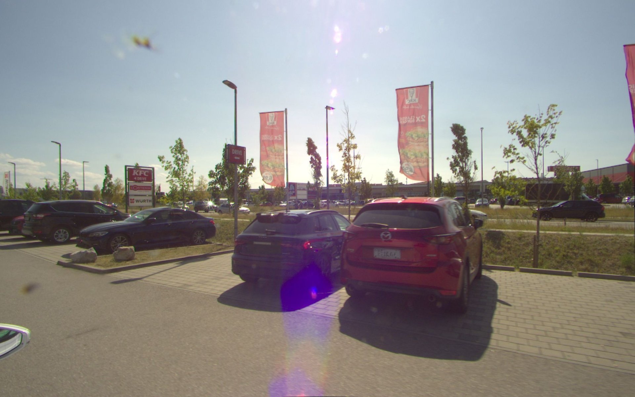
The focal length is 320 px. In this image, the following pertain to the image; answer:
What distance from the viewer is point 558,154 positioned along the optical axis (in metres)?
34.1

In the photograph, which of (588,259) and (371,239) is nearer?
(371,239)

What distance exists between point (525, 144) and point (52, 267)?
1422cm

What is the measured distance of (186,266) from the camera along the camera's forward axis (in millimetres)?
8281

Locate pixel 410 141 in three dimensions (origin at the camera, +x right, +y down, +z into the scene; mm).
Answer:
(4044, -2628, 14099)

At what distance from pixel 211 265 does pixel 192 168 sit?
15.4 m

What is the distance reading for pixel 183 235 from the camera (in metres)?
12.2

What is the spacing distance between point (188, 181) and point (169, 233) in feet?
39.8

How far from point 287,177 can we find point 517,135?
10.6 metres

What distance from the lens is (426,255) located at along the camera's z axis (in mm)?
4172

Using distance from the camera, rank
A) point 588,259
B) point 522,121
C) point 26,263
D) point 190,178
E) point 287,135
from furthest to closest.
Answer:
point 190,178, point 287,135, point 588,259, point 522,121, point 26,263

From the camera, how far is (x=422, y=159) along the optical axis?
45.8 ft

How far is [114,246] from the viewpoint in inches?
410

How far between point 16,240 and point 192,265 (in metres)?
11.1

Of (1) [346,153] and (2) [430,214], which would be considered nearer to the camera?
(2) [430,214]

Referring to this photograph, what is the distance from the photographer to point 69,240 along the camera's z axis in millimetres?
13331

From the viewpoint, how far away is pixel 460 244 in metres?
4.36

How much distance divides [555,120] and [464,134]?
953 cm

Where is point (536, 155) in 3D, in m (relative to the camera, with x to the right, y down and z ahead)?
(7.43, -1.60, 11.01)

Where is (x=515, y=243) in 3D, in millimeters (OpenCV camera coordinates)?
(8501, 1633, 13972)

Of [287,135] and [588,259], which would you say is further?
[287,135]

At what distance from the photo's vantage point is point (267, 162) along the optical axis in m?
17.4

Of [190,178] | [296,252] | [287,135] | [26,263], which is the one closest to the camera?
[296,252]
